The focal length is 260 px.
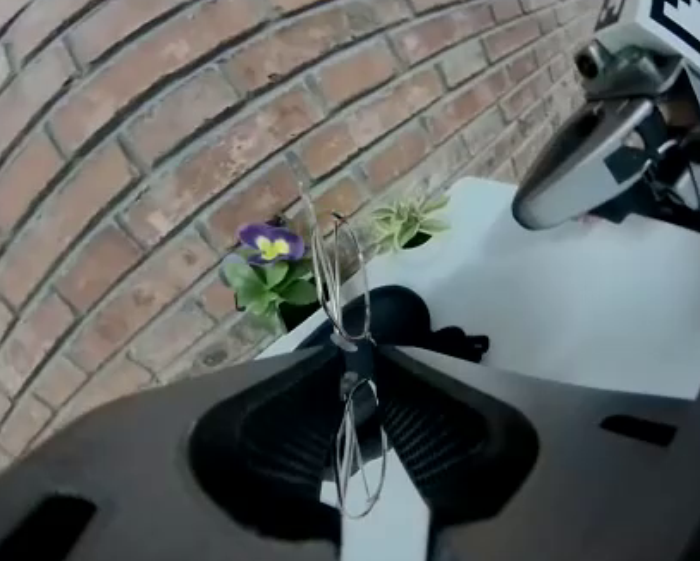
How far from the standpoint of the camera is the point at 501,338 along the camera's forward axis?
0.214 meters

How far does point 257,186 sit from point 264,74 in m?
0.117

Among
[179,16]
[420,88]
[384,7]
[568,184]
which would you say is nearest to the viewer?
[568,184]

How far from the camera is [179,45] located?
151 mm

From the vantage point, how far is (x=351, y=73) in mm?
232

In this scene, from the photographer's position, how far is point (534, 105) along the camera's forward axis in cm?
39.4

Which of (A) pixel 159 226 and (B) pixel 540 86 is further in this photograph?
(B) pixel 540 86

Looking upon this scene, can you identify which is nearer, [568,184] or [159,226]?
[568,184]

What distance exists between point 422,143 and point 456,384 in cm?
33.3

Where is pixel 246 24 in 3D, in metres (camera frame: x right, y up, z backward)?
(-0.106, 0.240, -0.165)

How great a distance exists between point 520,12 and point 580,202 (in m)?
0.520

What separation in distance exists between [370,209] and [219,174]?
0.618 feet

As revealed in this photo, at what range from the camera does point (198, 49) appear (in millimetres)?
160

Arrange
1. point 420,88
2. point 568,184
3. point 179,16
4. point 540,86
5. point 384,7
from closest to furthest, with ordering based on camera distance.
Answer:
point 568,184
point 179,16
point 384,7
point 420,88
point 540,86

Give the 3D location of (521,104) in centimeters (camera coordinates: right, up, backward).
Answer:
(34.6, 33.3, -37.4)

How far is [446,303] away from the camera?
264 millimetres

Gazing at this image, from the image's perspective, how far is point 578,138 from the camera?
0.126m

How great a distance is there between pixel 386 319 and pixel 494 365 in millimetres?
104

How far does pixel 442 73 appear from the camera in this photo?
0.276 metres

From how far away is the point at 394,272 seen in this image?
12.86 inches

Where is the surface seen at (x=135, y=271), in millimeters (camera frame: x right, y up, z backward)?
(-227, -1, -234)

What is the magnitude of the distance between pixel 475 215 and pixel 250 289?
284 millimetres

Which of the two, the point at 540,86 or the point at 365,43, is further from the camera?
the point at 540,86
